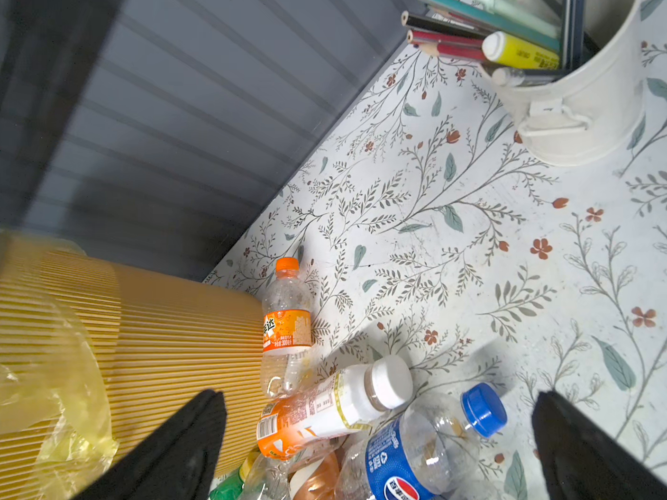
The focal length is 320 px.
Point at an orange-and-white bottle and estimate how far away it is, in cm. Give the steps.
Position in the image: (287, 364)
Edges: (264, 327), (311, 328)
Size in pixels = sqrt((311 - 264)**2 + (328 - 327)**2) = 47 px
True size ~ 5.5 cm
Depth = focal length * true size / size in pixels = 320 * 5.5 / 47 = 37.4 cm
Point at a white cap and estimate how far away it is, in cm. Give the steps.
Position in the image: (391, 376)
Edges: (373, 386), (411, 377)
Size in pixels = sqrt((411 - 373)**2 + (386 - 377)**2) = 39 px
True size ~ 3.7 cm
Depth = focal length * true size / size in pixels = 320 * 3.7 / 39 = 30.4 cm
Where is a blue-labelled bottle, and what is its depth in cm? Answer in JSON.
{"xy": [416, 459], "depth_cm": 23.6}
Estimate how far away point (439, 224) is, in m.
0.339
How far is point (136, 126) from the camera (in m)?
0.426
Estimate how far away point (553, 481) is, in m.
0.086
